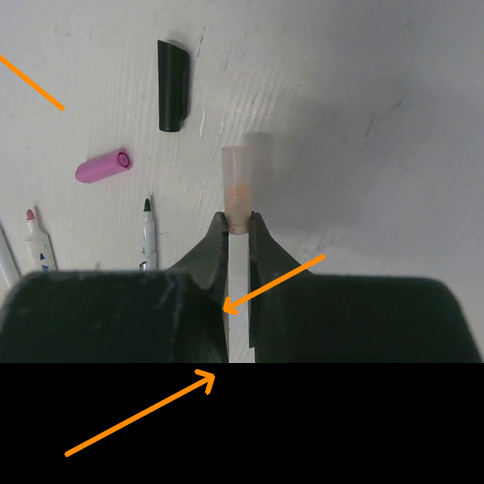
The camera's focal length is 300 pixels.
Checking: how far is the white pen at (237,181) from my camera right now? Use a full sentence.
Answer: The estimated depth of the white pen at (237,181) from the camera is 13.8 cm.
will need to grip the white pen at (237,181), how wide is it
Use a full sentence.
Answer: A gripper closing on the white pen at (237,181) needs an opening of about 1.3 cm.
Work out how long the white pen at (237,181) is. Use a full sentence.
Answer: A ruler laid along the white pen at (237,181) would read about 4.2 cm.
